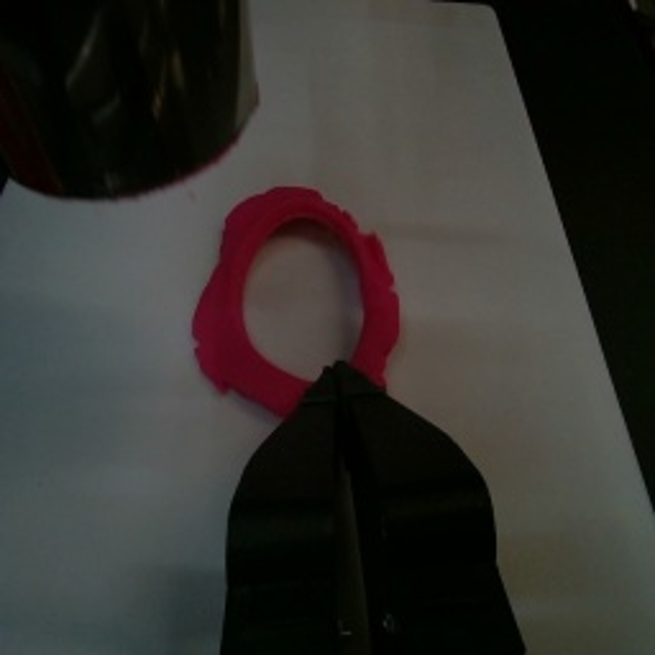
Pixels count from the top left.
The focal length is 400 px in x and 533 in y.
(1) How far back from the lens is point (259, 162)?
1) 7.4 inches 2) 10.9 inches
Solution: 1)
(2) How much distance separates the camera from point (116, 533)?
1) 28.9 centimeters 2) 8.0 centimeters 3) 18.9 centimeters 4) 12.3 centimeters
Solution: 4)
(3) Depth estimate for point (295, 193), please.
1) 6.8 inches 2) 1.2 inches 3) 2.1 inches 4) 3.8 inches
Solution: 1)
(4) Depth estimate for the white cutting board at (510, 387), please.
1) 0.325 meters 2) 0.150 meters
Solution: 2)
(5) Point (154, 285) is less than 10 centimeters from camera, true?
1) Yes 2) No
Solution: 2)
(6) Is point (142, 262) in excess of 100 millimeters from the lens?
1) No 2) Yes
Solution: 2)
